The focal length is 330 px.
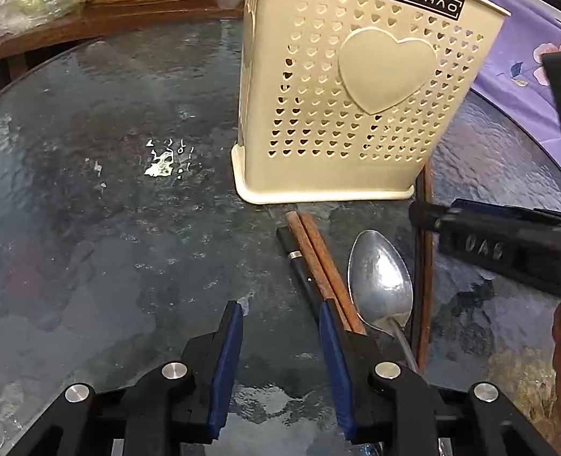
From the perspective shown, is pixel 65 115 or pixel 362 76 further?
pixel 65 115

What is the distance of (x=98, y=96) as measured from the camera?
27.7cm

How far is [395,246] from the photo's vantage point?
0.682 ft

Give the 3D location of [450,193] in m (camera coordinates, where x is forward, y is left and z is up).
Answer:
(0.257, -0.147, 0.030)

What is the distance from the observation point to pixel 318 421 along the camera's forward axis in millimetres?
132

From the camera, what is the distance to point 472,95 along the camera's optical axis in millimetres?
452

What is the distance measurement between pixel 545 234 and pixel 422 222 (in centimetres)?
10.3

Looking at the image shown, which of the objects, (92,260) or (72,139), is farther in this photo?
(72,139)

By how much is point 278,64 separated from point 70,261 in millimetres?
155

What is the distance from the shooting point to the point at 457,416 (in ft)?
0.20

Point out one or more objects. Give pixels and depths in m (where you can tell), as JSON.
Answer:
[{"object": "cream perforated utensil holder", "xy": [354, 88], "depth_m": 0.155}, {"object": "metal spoon", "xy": [378, 276], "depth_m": 0.174}, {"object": "glass tabletop", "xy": [69, 238]}, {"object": "black chopstick", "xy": [297, 260], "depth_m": 0.181}]

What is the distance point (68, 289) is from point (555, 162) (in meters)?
0.59

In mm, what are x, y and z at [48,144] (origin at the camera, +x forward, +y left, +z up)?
(223, 197, 70)

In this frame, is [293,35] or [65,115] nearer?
[293,35]

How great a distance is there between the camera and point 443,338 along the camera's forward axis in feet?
0.55

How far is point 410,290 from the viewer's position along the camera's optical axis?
17.2 centimetres

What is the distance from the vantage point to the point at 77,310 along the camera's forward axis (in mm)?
146

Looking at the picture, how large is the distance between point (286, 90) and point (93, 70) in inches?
12.04
